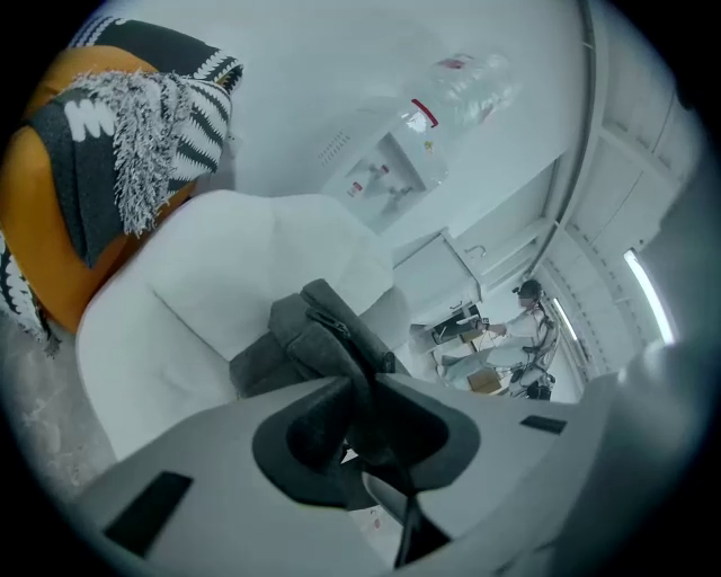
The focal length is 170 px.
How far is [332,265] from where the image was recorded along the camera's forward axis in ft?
1.40

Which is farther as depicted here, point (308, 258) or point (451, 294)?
point (451, 294)

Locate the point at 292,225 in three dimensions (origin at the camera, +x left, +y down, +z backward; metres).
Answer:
(0.133, -0.123, -0.323)

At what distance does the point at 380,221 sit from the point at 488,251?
2333 mm

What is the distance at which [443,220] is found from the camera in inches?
41.12

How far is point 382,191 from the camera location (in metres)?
0.48

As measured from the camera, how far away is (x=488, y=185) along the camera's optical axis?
2.849ft

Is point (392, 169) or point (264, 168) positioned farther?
point (264, 168)

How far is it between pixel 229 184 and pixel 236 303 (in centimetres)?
59.5

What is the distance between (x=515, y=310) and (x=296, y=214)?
201.69 inches

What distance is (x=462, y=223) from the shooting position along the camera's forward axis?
3.748 ft

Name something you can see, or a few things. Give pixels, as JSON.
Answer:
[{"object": "water dispenser", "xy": [388, 169]}, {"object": "bag", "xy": [299, 337]}, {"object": "person", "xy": [530, 328]}, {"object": "strap", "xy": [358, 371]}]

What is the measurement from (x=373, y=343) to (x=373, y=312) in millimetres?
472

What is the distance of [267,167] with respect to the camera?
0.54 metres

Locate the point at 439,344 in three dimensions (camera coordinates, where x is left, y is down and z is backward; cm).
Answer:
(-104.0, 73.8, -197.8)

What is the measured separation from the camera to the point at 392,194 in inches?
19.42

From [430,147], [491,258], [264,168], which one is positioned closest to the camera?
[430,147]

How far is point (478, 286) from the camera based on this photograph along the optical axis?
3.218 feet
